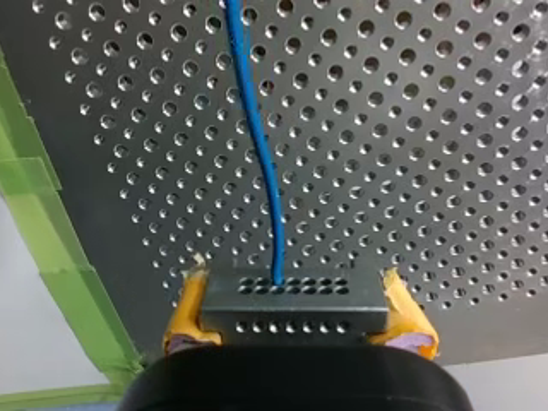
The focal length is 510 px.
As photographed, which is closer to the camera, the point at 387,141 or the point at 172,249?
the point at 387,141

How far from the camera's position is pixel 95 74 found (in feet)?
0.996

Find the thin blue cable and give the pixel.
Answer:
(261,146)

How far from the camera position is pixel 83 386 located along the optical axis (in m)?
0.467

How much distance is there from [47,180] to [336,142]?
191 mm

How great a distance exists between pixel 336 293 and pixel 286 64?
0.673 ft

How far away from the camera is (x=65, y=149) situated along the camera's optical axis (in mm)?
331

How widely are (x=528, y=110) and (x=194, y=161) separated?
0.667 ft

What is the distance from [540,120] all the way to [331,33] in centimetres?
13.4

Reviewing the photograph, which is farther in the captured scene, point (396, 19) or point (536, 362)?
point (536, 362)

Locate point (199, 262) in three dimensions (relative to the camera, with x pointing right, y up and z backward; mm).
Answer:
(-54, -42, -374)

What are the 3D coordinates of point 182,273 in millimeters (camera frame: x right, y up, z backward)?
(-67, -50, -380)

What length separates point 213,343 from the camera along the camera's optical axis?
0.367ft

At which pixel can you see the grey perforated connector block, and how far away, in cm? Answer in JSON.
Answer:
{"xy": [295, 297], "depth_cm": 11.4}

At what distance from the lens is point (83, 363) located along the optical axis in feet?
1.461

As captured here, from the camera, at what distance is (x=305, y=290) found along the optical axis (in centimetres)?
11.7

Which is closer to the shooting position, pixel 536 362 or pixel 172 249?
pixel 172 249

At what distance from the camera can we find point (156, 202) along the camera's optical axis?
348 mm

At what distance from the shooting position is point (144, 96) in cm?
31.0
